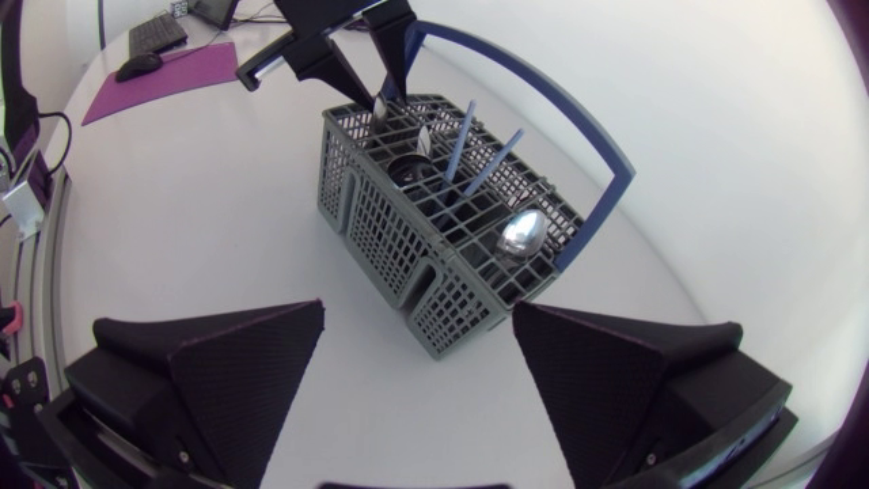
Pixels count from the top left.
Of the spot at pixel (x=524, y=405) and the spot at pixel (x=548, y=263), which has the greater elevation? the spot at pixel (x=548, y=263)
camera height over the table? ~259mm
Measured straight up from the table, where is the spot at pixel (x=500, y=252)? ~123mm
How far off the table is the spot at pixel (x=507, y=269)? ~119mm
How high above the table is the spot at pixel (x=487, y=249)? ~119mm
